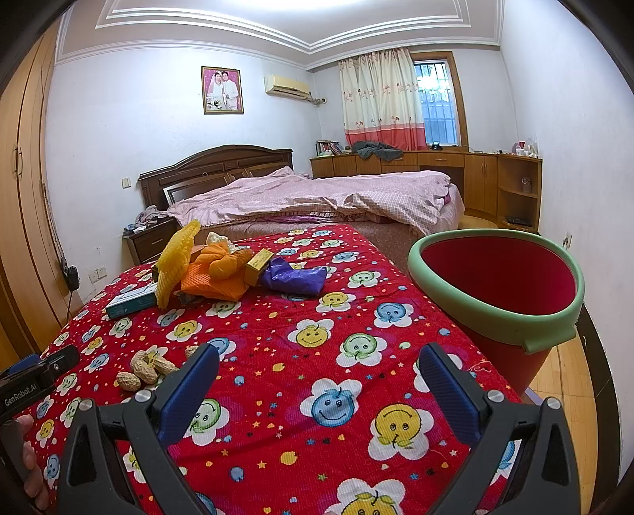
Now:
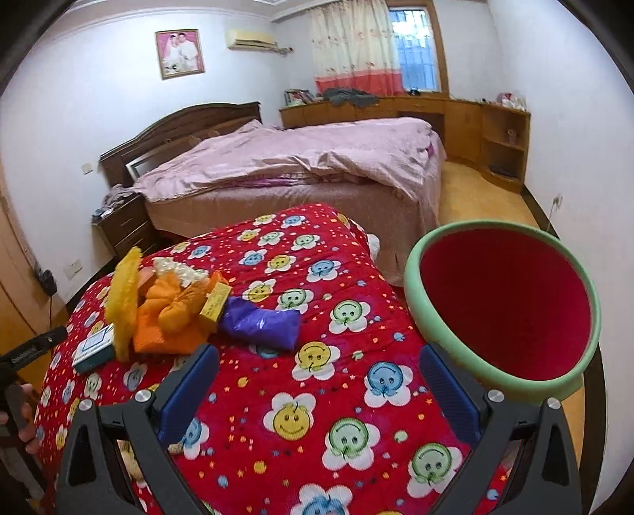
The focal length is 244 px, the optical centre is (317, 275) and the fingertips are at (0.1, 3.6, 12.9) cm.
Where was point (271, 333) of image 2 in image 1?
[303, 280]
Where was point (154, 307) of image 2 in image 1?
[206, 260]
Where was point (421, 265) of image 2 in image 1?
[422, 252]
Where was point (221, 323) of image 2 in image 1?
[262, 276]
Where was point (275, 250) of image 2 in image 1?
[307, 248]
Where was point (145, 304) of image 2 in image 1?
[198, 258]
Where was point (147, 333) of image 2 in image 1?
[196, 278]
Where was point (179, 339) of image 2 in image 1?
[223, 285]
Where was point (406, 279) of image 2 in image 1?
[410, 257]
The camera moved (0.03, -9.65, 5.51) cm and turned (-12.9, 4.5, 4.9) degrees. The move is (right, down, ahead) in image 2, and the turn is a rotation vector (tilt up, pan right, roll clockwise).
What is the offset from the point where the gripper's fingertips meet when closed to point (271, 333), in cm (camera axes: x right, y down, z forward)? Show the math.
In image 1: (303, 280)
Lens distortion: small
Corrected for the turn = (303, 280) rotated by (12.9, -4.5, -4.9) degrees = (281, 226)
Parallax in y = 226 - 333 = -107 px
Pixels from centre = 226 - 275 = -49 px
Depth = (focal length * move down - pixels from centre * move ahead) / parallax = (244 * (-9.65) - (-49) * 5.51) / (-107) = (-2354.6 - (-269.99)) / (-107) = -2084.61 / (-107) = 19.5 cm
Right of the camera ≈ -3.8 cm
Down from the camera ≈ 4.8 cm
Offset = (right, down, depth) - fingertips = (-3.8, 4.8, 19.5) - (0.1, 3.6, 12.9) = (-3.9, 1.2, 6.6) cm
Between the fingers? no
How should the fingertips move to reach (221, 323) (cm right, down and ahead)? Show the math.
In image 1: (262, 276)
Lens distortion: small
Corrected for the turn = (262, 276) rotated by (12.9, -4.5, -4.9) degrees = (238, 225)
Parallax in y = 225 - 323 = -98 px
Pixels from centre = 225 - 275 = -50 px
Depth = (focal length * move down - pixels from centre * move ahead) / parallax = (244 * (-9.65) - (-50) * 5.51) / (-98) = (-2354.6 - (-275.5)) / (-98) = -2079.1 / (-98) = 21.2 cm
Right of the camera ≈ -8.9 cm
Down from the camera ≈ 4.4 cm
Offset = (right, down, depth) - fingertips = (-8.9, 4.4, 21.2) - (0.1, 3.6, 12.9) = (-9.0, 0.8, 8.3) cm
Between the fingers? no
